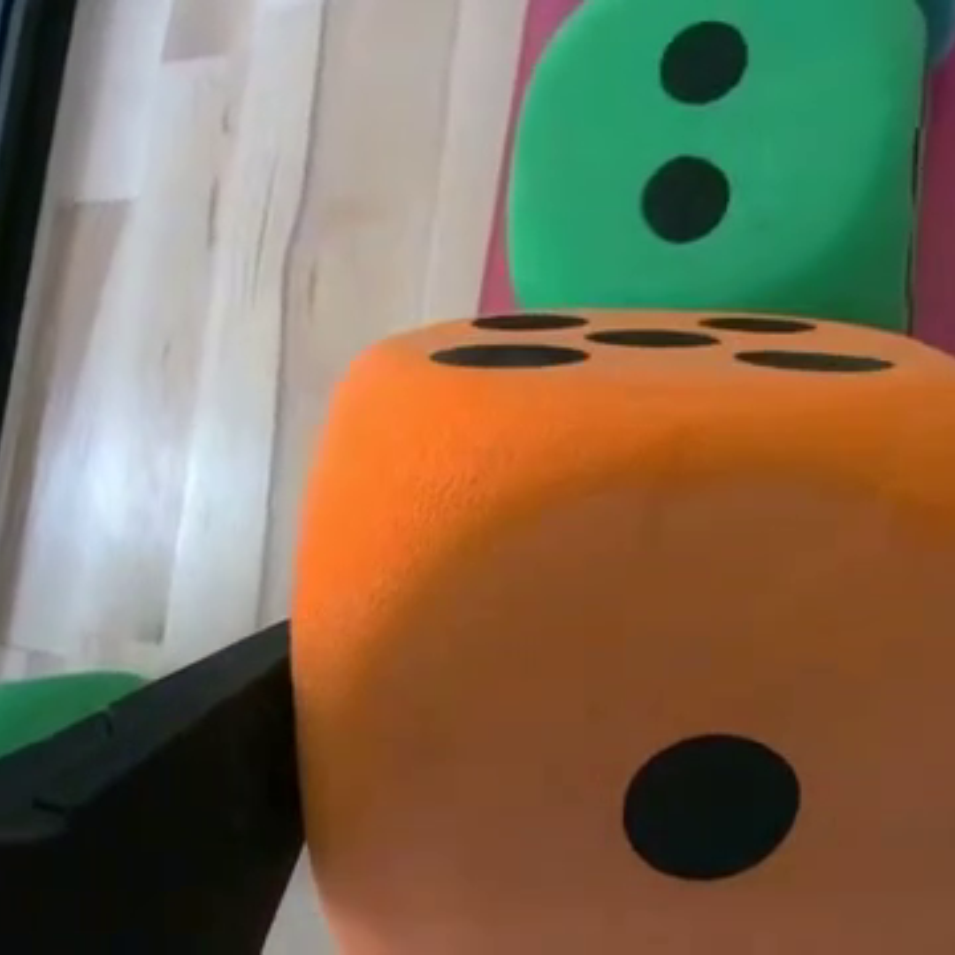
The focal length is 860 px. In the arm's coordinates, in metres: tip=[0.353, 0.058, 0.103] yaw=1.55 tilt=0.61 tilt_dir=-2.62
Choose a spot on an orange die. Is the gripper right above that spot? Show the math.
Orange die: pixel (683, 653)
Spot straight below the gripper: (670, 634)
Offset right in the image ≈ 0.009 m
Offset up in the image ≈ -0.002 m
Image right, in the arm's axes = (cos(yaw), sin(yaw)) = (cos(1.55), sin(1.55)) = (0.021, 1.000)
Image up, in the arm's axes = (-sin(yaw), cos(yaw)) = (-1.000, 0.021)
Move = offset right · image right + offset up · image up = 0.009 · (0.021, 1.000) + (-0.002) · (-1.000, 0.021) = (0.002, 0.009) m
New position = tip + move = (0.353, 0.058) + (0.002, 0.009) = (0.355, 0.067) m
Length of the move = √(0.002² + 0.009²) = 0.009 m
Lined up (within 0.02 m)? 0.009 < 0.02, so yes
